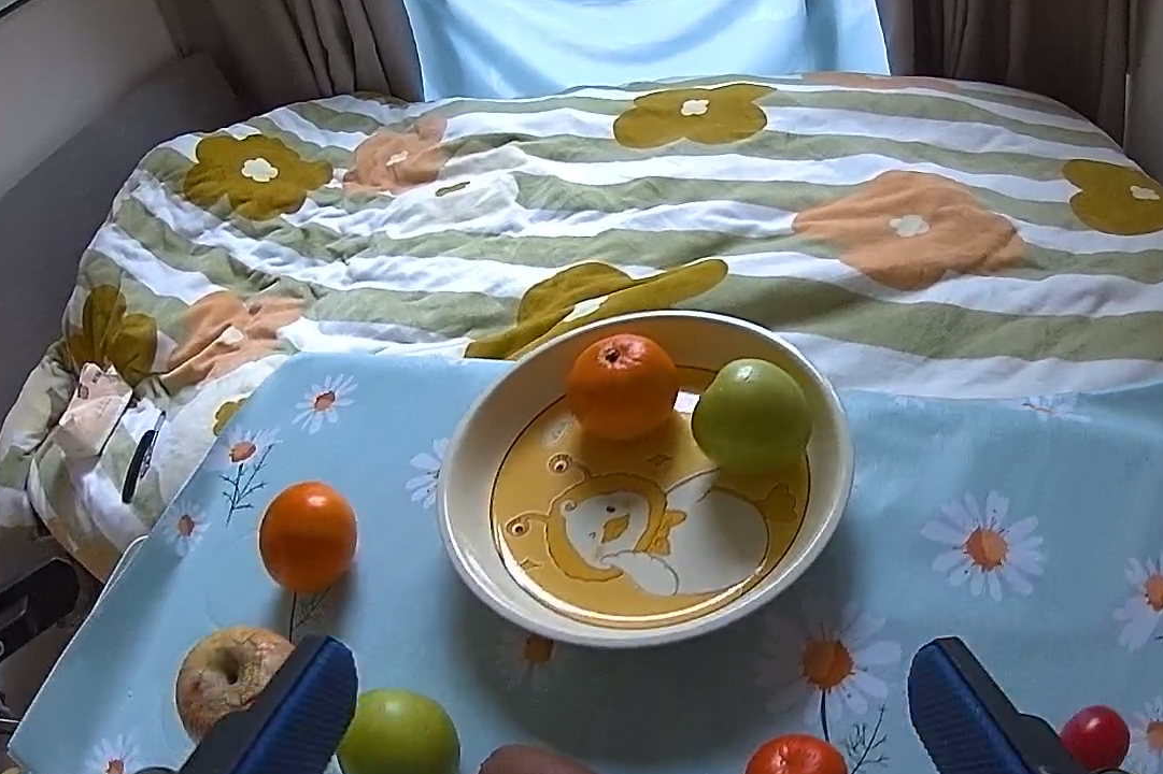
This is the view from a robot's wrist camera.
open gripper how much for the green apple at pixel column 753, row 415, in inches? Just about 2.1 inches.
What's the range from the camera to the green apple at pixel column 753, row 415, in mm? Depth: 295 millimeters.
